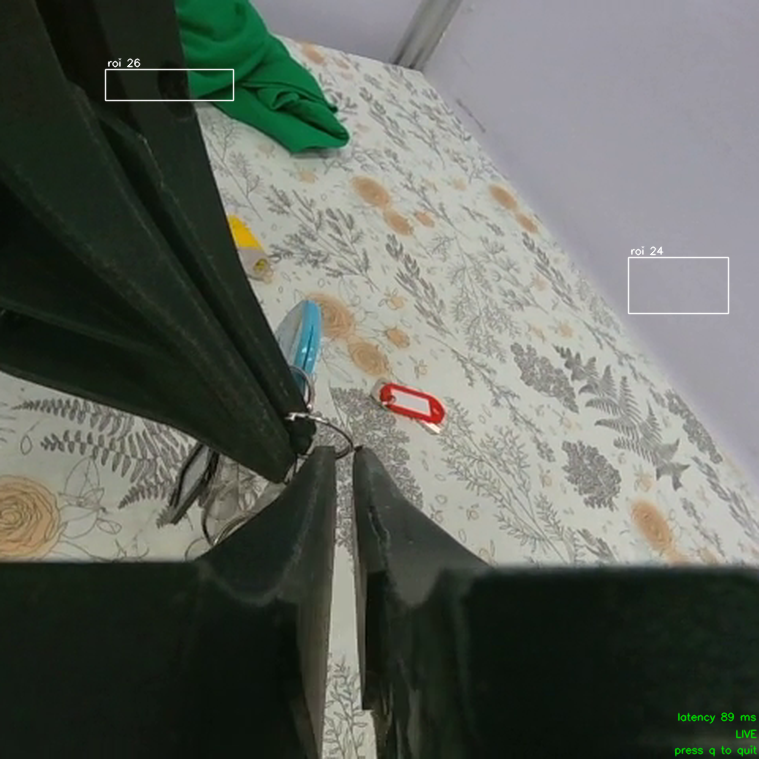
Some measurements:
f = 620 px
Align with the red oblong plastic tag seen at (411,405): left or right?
Right.
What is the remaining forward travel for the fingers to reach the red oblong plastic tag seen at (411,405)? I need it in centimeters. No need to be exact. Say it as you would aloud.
Seventeen centimetres.
